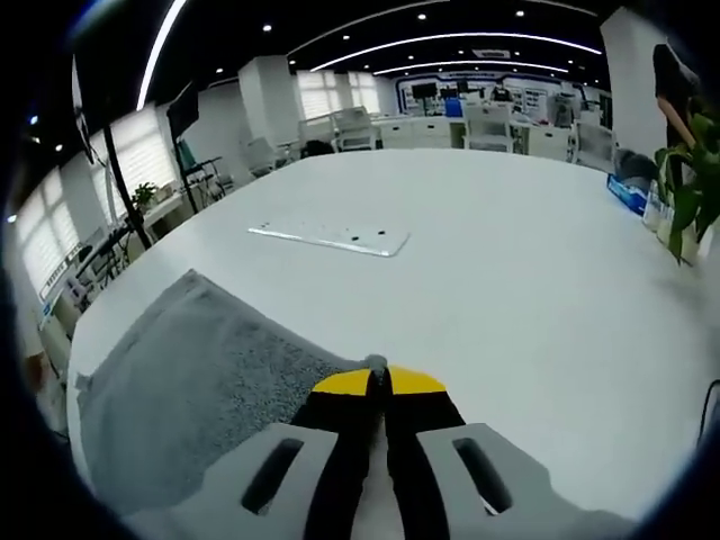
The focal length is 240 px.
**From where this photo was taken, how far away is the surface at (320, 136)? Tell me briefly.**
About 251.6 centimeters.

**Hey, which is nearer the camera, the surface at (299, 392) or the surface at (493, 104)? Answer in a sentence.**
The surface at (299, 392) sits closer.

**the surface at (359, 279) or the surface at (332, 83) nearer to camera
Answer in a sentence.**
The surface at (359, 279) sits closer.

**What is the depth value of the surface at (555, 223)? Tell me briefly.**
Approximately 25.3 centimeters.

